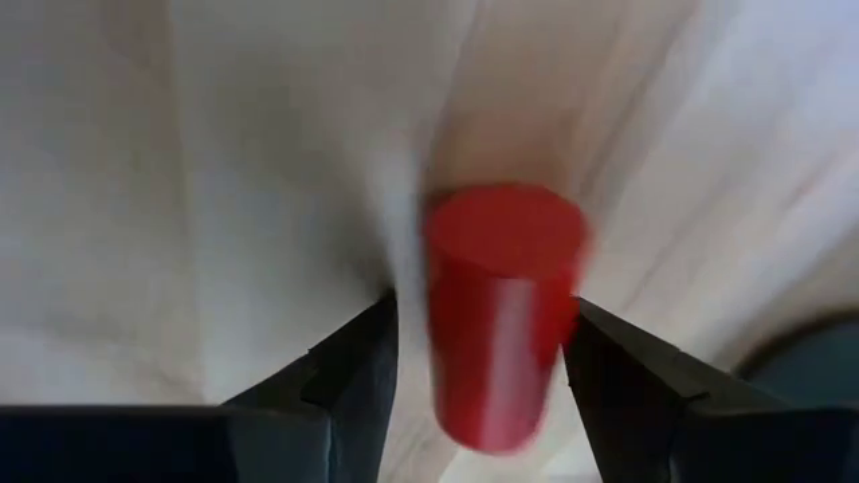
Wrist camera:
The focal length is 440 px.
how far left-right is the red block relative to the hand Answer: 0.2cm right, roughly.
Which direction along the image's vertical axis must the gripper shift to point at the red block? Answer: Up, in the camera frame.
